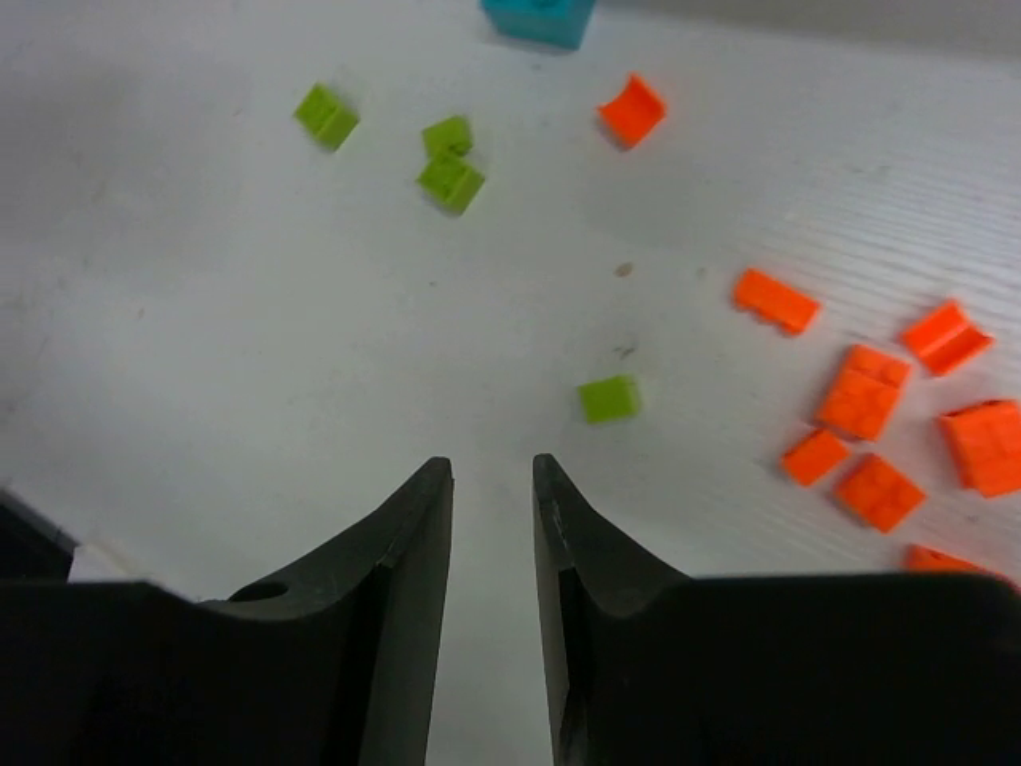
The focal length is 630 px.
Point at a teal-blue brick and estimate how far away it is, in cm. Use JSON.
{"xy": [554, 23], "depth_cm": 19.9}
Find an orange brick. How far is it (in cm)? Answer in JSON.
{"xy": [873, 490], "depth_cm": 17.3}
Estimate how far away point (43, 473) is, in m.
0.31
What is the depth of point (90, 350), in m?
0.30
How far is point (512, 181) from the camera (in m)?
0.22
